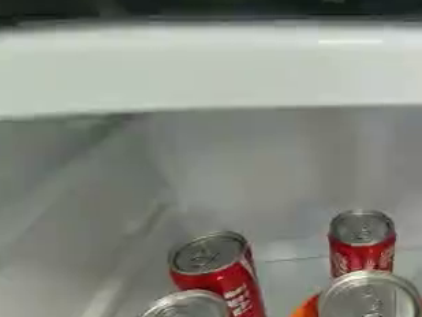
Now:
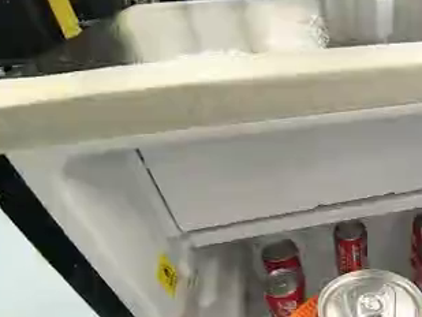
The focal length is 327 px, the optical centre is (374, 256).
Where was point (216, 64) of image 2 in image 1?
out of view
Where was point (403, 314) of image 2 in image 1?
moved
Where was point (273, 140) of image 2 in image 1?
out of view
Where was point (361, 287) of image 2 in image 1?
moved
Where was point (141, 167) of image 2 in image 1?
out of view
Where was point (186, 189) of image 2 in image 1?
out of view
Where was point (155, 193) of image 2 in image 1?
out of view
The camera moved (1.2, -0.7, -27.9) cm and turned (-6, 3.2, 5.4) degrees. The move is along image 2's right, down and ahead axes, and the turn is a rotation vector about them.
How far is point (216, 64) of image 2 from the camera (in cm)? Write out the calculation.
Match in image 1: out of view, so can't triangulate
Depth by eye ≈ 17.6 cm
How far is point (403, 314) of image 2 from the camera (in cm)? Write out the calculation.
Match in image 1: it moved, so can't triangulate
Depth by eye ≈ 15.9 cm
